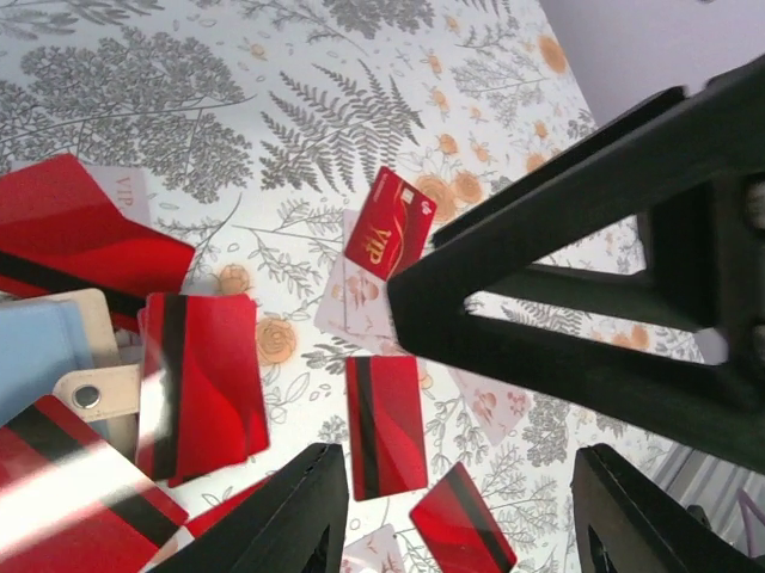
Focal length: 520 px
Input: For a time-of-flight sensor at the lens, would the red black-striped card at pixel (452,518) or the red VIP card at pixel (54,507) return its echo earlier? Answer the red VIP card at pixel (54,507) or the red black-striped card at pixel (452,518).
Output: the red VIP card
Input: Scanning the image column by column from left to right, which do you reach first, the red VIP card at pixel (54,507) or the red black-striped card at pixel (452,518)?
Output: the red VIP card
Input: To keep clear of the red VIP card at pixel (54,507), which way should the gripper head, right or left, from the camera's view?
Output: right
